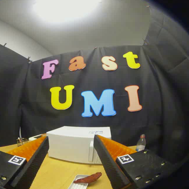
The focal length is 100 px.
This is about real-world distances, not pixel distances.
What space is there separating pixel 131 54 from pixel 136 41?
1.750 metres

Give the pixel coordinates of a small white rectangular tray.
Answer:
[78,187]

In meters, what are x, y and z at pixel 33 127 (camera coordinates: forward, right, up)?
(0.912, -0.706, -0.466)

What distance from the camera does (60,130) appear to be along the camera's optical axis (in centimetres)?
58.2

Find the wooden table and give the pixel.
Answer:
(54, 177)

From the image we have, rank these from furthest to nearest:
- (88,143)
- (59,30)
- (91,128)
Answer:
(59,30)
(91,128)
(88,143)

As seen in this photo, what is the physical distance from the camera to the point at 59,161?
0.431 metres

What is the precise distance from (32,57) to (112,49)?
1.835 metres

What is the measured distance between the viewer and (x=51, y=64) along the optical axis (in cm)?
117.0

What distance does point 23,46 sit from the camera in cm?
148.1

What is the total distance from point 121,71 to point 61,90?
2.312 feet

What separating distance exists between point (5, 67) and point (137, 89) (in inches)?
62.97

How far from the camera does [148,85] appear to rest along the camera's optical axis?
3.047ft

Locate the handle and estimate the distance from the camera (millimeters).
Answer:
(91, 154), 419 millimeters

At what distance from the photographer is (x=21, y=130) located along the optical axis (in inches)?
35.26

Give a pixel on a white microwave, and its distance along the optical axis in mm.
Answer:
[73,146], 450 mm

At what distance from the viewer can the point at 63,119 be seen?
920 mm

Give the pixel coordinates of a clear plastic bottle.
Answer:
(140, 143)

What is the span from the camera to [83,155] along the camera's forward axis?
17.09 inches

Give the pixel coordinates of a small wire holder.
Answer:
[22,141]

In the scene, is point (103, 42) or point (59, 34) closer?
point (59, 34)

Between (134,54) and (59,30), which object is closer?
(134,54)

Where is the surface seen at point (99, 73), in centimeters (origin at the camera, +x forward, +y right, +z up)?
(103.5, 5.9, 25.8)
